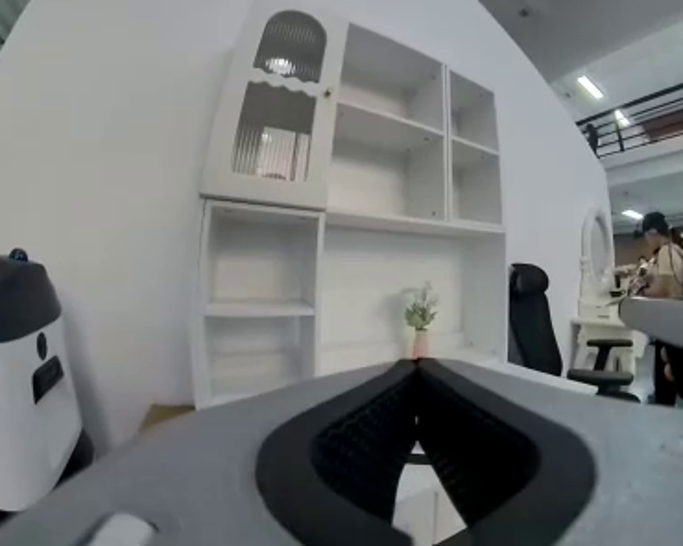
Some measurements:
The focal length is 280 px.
range to the spot at pixel x=643, y=142	2.44 meters
farther from viewpoint the spot at pixel x=647, y=50 vs the spot at pixel x=471, y=185	The spot at pixel x=647, y=50
estimated depth of the spot at pixel x=637, y=148	2.39 meters
